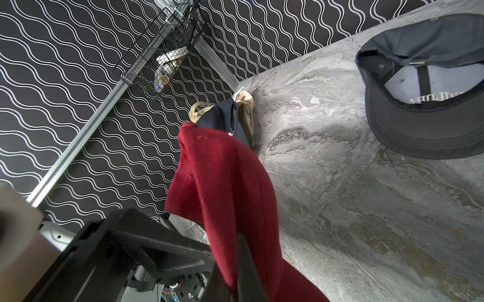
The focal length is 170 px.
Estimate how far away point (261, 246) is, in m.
0.086
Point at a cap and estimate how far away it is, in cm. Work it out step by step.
Location: (421, 62)
Edges: (419, 22), (419, 157)
Span in the image = 157 - 22 = 135 px
True span: about 23.6 cm
Distance from the camera = focal length * true span / span in the image = 170 * 23.6 / 135 = 29.7 cm
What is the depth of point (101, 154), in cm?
60.4
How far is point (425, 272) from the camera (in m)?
0.205
